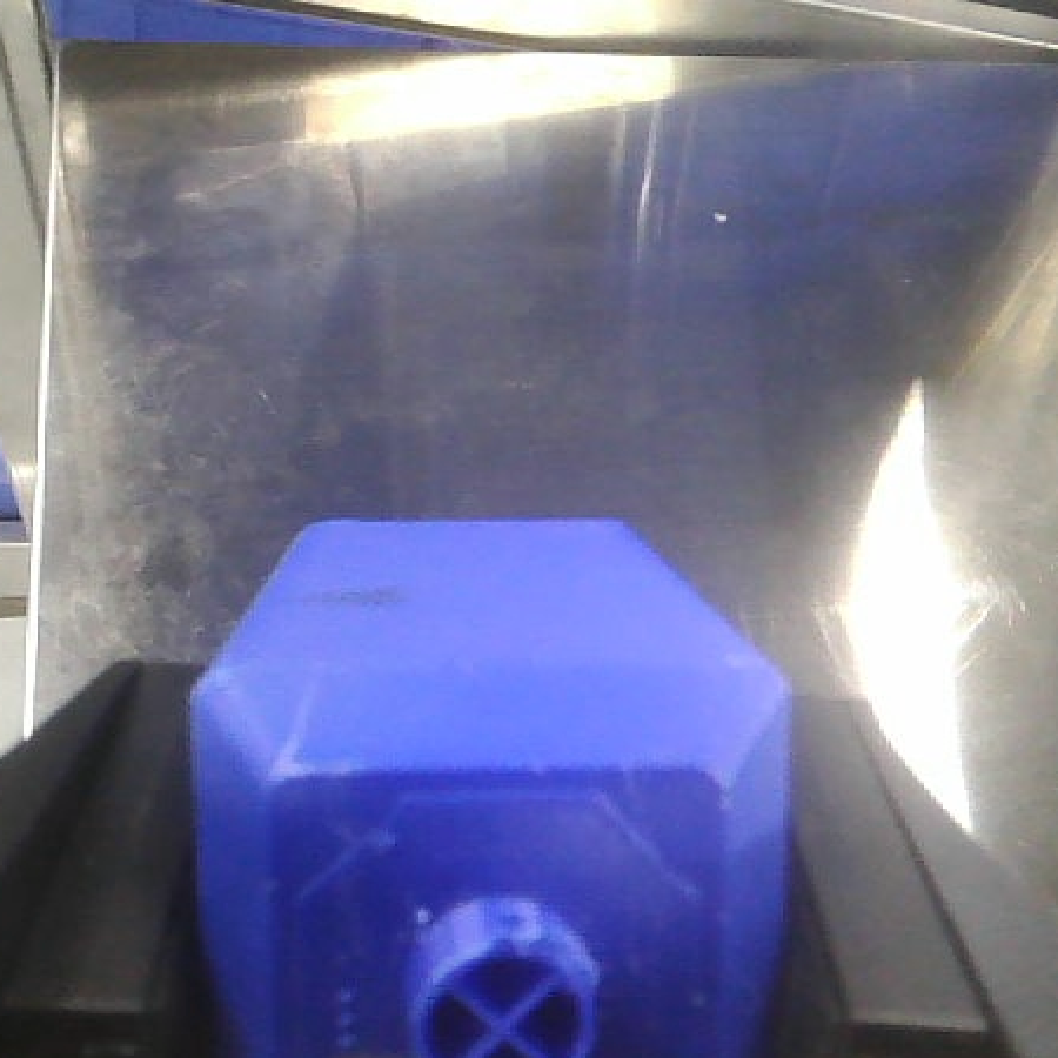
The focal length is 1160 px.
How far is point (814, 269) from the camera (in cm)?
46.5
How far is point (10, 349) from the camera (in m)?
0.585
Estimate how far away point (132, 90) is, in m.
0.462
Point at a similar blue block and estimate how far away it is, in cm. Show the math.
Position in the image: (494, 753)
Endpoints: (198, 825), (786, 825)
Span in the image = 786 - 198 = 588 px
Physical span ≈ 4.2 cm
Depth = focal length * physical span / span in the image = 1160 * 4.2 / 588 = 8.3 cm
